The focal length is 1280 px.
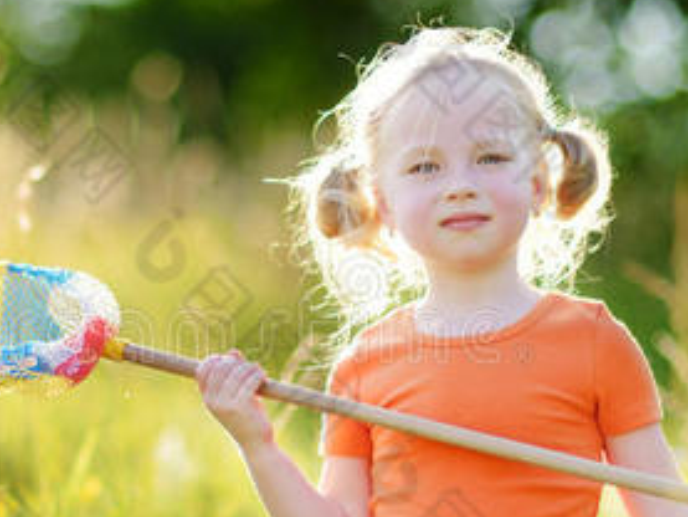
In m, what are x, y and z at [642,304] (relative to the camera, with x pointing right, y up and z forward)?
(1.99, -0.31, 8.81)

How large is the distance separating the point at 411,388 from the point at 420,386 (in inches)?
0.7

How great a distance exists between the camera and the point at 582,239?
2698 mm

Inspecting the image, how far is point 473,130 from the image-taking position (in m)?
2.19

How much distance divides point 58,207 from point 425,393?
6.23 metres

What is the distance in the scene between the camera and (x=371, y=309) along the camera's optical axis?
2657 mm

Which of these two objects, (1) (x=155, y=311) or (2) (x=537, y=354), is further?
(1) (x=155, y=311)

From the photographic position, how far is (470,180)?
7.04 feet

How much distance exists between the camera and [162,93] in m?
8.61

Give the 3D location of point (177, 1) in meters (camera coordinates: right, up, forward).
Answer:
(-3.20, 4.93, 24.71)

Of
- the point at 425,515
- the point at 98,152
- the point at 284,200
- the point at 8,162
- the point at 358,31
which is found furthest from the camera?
the point at 358,31

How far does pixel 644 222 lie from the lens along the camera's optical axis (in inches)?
395

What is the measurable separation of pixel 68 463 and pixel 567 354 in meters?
2.18

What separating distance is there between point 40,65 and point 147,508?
2405cm

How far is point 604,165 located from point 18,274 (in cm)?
108

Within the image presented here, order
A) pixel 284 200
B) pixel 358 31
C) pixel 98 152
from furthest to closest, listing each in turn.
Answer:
pixel 358 31 → pixel 284 200 → pixel 98 152

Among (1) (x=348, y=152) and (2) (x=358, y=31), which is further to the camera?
(2) (x=358, y=31)

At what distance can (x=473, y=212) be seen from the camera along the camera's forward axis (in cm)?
213

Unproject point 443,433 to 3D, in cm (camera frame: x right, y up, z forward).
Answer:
(15, -27, 199)

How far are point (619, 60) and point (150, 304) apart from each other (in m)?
5.00

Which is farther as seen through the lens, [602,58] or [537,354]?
[602,58]

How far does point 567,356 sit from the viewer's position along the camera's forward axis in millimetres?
2133

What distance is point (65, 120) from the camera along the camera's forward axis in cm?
702
